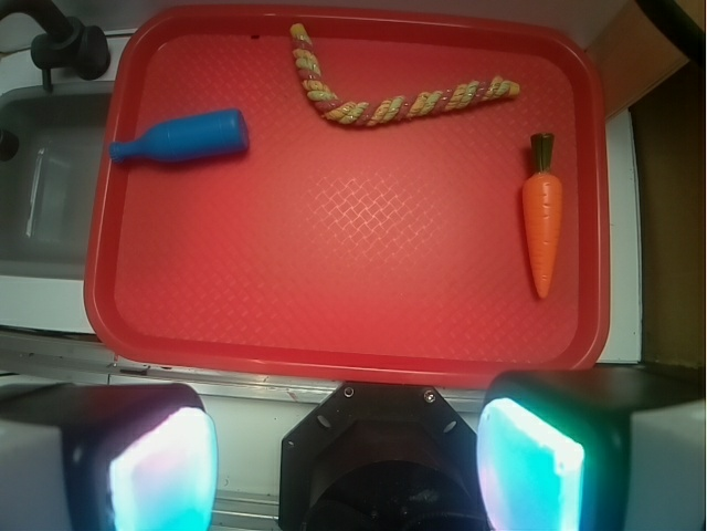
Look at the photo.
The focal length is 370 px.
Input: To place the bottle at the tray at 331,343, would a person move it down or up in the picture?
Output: down
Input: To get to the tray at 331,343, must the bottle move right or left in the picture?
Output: right
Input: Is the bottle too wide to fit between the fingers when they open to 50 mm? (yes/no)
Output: no
